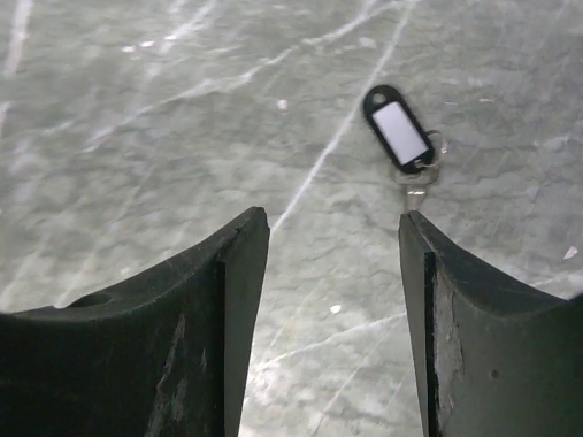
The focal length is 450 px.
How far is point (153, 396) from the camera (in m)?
0.06
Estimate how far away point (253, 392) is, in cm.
23.0
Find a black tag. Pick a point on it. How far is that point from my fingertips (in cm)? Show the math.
Where the fingertips would meet: pixel (341, 214), depth ≈ 14.9 cm
Black tag: pixel (392, 121), depth ≈ 22.6 cm
Ahead = object depth - fingertip depth = 22.6 - 14.9 = 7.7 cm
Right of the fingertips ≈ 2.4 cm
Down from the fingertips ≈ -3.8 cm
Straight-line distance = sqrt(ahead^2 + right^2 + down^2) = sqrt(7.7^2 + 2.4^2 + (-3.8)^2) = 8.9 cm
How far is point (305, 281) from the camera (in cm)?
23.0
